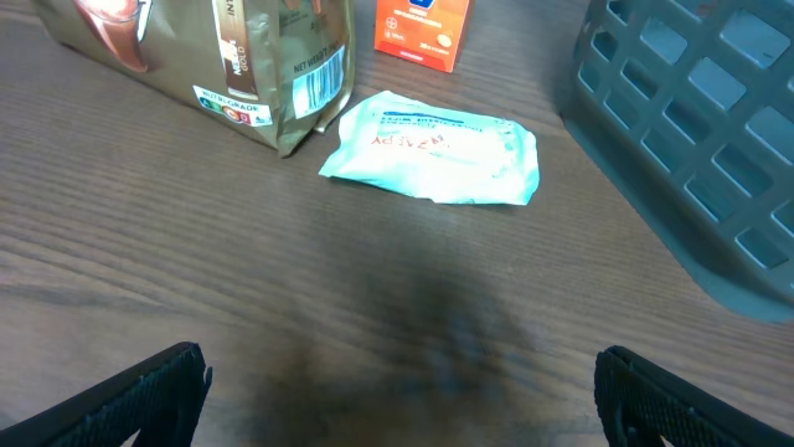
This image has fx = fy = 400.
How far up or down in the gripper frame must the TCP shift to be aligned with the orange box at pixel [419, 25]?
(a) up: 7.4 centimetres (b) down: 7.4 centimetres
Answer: a
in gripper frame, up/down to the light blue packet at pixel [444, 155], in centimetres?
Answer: Up: 0.5 centimetres
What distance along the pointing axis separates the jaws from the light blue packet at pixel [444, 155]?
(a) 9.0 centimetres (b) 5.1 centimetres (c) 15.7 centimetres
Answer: c
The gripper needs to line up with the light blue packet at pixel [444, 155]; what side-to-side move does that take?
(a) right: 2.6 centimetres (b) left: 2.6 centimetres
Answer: a
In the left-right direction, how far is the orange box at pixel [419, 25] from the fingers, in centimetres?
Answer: Right: 1.5 centimetres
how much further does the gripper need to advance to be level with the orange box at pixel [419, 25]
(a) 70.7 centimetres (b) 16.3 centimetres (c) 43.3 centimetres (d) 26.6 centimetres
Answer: d
